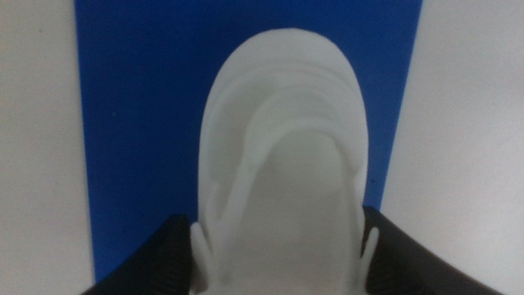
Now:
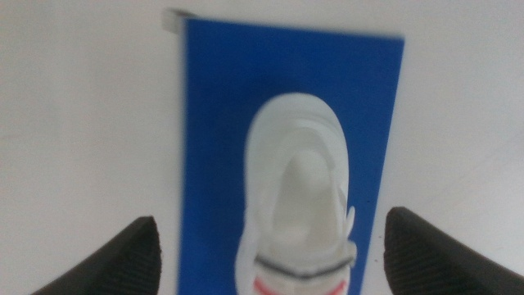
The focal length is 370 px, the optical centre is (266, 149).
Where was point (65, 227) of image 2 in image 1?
out of view
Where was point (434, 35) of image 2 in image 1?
out of view
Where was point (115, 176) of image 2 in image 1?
out of view
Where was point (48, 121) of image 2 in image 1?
out of view
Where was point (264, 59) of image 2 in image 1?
out of view
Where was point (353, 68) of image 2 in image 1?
out of view
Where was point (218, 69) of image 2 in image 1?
out of view
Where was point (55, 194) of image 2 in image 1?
out of view
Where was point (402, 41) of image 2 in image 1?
out of view
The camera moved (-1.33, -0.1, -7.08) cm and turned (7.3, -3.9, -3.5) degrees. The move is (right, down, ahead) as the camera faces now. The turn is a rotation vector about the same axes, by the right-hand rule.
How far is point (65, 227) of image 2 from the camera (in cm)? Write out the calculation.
In image 1: out of view, so can't triangulate
Depth ≈ 19.3 cm
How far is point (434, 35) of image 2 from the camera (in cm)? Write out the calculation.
In image 1: out of view, so can't triangulate
Depth ≈ 17.4 cm
